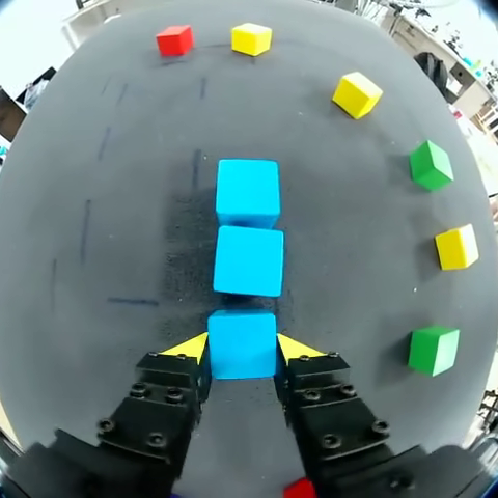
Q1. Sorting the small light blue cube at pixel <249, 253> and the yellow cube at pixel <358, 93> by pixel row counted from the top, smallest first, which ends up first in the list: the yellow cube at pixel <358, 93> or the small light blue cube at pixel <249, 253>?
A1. The yellow cube.

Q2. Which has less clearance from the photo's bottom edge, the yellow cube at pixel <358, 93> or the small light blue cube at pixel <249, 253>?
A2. The small light blue cube.

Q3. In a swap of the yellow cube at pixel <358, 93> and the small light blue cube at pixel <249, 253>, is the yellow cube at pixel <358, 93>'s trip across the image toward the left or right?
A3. Left.

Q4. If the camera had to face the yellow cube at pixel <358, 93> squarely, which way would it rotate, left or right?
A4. Right.

